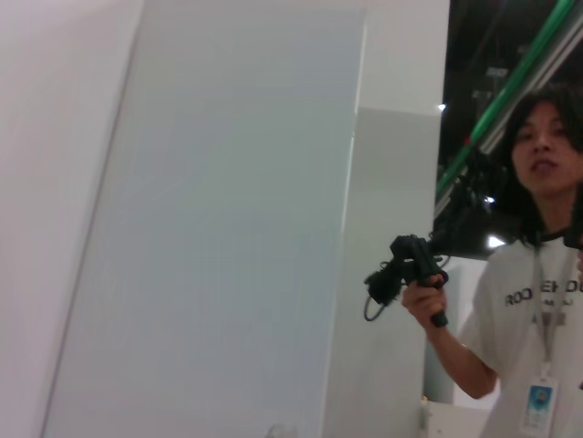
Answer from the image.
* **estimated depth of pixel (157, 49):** 36 in
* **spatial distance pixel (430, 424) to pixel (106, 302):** 50 in
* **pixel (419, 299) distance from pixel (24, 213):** 28 in
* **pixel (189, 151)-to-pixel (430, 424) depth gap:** 34 in
